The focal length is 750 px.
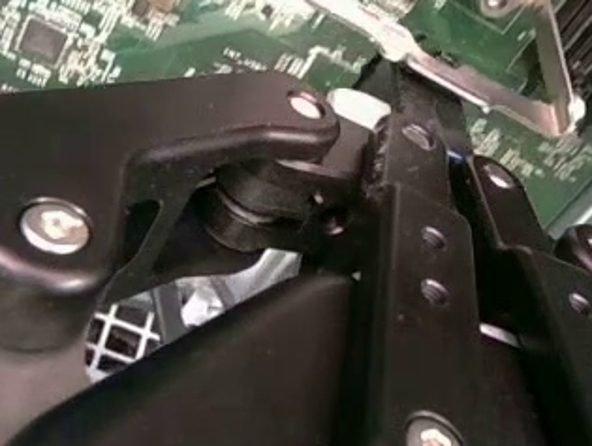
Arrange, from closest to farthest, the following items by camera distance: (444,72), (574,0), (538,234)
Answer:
(538,234) < (444,72) < (574,0)

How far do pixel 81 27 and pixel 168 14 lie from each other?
0.96 inches

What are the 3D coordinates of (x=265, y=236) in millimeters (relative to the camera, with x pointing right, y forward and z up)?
(-4, 112, -2)

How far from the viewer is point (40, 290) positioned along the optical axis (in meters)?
0.068

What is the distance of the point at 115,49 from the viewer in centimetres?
20.7

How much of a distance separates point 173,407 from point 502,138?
0.572 ft

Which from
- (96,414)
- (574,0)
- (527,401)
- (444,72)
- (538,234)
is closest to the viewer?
(96,414)

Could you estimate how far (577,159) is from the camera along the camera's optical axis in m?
0.222

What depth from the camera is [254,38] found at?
202mm

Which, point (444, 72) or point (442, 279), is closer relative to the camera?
point (442, 279)

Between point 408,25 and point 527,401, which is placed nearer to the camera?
point 527,401

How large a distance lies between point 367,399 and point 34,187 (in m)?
0.038

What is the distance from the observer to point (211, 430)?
6.5cm

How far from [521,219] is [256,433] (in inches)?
2.60

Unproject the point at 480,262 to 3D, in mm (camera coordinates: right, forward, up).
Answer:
(27, 108, -6)

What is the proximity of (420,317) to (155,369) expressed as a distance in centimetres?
2.7

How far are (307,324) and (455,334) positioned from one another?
0.016 meters

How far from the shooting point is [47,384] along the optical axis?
0.071 meters

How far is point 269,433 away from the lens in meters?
0.067

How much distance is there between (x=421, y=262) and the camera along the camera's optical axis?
87mm

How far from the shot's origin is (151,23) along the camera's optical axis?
0.201 metres

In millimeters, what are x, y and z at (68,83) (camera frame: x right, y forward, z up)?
(-64, 214, 40)

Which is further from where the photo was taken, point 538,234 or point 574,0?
point 574,0
